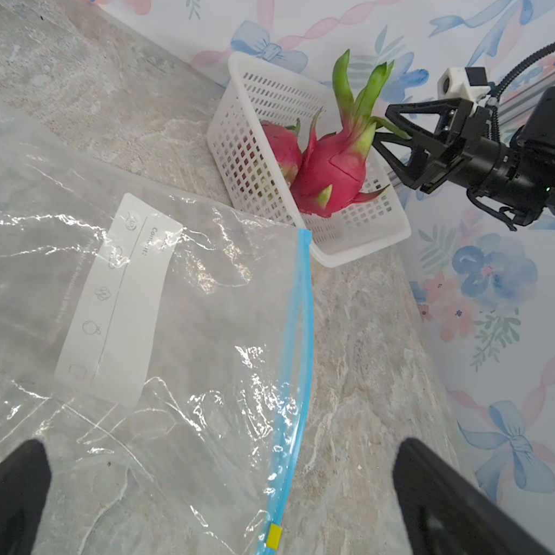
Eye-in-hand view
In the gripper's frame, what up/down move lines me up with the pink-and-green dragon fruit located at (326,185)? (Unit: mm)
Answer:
Down by 54 millimeters.
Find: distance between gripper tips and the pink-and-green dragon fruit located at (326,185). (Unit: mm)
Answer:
Approximately 400 millimeters.
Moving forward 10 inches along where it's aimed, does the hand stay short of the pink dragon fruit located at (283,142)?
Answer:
Yep.
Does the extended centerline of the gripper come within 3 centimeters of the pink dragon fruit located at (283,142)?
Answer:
Nope.
